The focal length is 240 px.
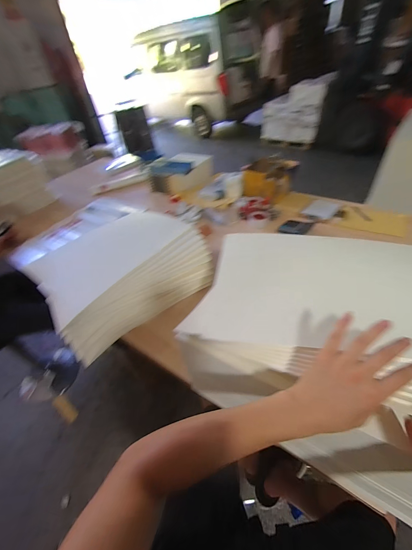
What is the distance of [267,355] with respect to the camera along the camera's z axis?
16.31 inches

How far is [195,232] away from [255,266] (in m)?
0.376

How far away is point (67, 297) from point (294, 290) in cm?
73.5

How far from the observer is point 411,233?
1.067 m

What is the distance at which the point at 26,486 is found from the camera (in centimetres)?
124.0

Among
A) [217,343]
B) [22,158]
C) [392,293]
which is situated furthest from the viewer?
[22,158]

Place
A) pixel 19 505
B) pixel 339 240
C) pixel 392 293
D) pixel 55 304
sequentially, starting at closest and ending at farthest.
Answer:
pixel 392 293
pixel 339 240
pixel 55 304
pixel 19 505

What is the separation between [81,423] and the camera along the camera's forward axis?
144.4 centimetres

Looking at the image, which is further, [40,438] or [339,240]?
[40,438]

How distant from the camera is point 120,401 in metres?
1.504

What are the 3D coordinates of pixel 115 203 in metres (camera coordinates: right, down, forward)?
(-0.588, -0.463, 1.603)

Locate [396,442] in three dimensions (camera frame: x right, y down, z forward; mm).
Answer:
(278, 245, 344)

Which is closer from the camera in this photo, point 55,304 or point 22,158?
point 55,304

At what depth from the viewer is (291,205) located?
135.1cm

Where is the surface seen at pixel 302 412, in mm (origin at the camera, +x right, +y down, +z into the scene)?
(121, 172, 295)

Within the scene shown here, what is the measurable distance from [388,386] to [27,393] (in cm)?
206.0

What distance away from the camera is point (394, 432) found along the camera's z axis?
1.148 ft

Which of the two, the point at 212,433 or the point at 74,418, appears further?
the point at 74,418

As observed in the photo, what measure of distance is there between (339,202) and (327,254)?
28.42 inches

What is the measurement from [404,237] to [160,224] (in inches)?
42.81

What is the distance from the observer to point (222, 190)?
1450mm

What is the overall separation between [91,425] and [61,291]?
109.2 cm

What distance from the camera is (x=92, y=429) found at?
4.745ft
